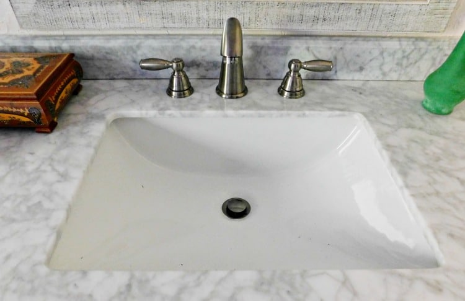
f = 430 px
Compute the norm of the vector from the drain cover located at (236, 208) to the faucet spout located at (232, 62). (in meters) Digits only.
0.240
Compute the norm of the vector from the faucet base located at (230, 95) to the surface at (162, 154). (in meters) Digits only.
0.157
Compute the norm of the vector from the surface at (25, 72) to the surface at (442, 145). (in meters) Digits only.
0.643
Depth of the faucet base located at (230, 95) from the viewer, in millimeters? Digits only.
740
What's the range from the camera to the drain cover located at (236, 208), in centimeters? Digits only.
71.2
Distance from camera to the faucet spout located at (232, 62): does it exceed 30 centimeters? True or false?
true
